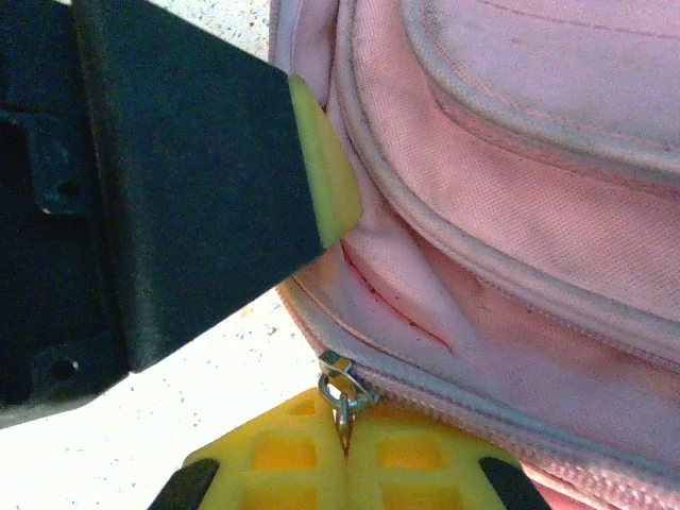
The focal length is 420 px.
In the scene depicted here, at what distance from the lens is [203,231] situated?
6.5cm

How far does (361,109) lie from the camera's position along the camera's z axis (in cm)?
12.3

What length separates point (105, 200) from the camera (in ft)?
0.204

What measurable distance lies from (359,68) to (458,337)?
8.2cm

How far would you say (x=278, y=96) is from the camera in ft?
0.262

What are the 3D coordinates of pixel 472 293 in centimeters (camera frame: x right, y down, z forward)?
(3.5, 0.9, 11.0)

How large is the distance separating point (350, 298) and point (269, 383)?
0.099 m

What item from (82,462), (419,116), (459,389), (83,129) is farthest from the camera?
(82,462)

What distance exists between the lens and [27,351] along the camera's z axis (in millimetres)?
54

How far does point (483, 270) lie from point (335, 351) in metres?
0.044

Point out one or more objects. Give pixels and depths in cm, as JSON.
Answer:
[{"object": "pink fabric", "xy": [510, 234], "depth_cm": 11.0}]

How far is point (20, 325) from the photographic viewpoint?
0.055m

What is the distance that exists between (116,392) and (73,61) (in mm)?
181

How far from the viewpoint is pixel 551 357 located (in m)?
0.100

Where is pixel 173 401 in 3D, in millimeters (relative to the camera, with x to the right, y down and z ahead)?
(-79, 67, 194)

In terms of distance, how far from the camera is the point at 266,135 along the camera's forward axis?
0.076 m

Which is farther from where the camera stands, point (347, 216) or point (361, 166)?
point (361, 166)

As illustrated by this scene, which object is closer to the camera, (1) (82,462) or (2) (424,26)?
(2) (424,26)
